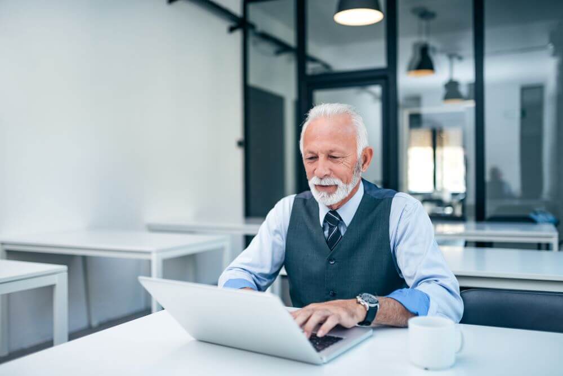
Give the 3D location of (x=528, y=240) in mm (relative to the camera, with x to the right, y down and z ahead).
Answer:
(1638, 345, 3357)

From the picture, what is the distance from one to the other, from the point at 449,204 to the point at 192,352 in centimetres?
402

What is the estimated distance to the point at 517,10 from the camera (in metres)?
4.52

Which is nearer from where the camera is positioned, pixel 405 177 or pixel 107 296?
pixel 107 296

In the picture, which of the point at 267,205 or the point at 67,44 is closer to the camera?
the point at 67,44

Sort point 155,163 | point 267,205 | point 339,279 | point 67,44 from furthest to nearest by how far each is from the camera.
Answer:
point 267,205, point 155,163, point 67,44, point 339,279

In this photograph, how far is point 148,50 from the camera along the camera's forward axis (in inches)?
171

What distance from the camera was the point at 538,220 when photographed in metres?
4.35

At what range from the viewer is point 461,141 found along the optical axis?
4645 mm

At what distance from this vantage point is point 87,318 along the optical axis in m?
3.64

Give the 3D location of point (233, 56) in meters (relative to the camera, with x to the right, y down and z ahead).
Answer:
(-0.52, -1.43, 5.53)

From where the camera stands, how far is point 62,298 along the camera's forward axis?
2367mm

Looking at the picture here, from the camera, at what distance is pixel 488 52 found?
4582mm

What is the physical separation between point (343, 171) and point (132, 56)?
3.08 m

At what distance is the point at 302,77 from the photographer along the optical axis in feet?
17.3

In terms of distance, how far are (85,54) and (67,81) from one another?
0.29 meters

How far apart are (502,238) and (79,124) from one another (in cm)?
305

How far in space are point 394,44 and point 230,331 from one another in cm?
435

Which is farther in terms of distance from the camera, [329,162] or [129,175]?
[129,175]

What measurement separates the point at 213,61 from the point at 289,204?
3.83 metres

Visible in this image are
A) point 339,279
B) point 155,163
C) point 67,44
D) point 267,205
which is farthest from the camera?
point 267,205

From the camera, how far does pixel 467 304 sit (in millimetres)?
1431

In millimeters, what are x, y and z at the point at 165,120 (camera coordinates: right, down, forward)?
(-1037, -600, 4523)
